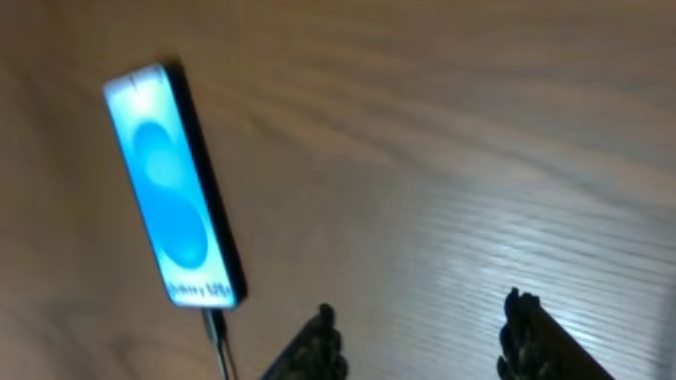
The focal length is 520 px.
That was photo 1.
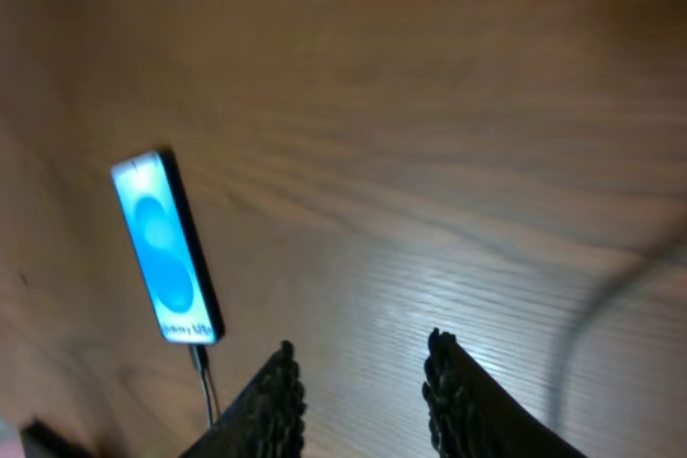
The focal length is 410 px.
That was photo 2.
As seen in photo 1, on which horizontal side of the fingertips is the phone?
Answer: left
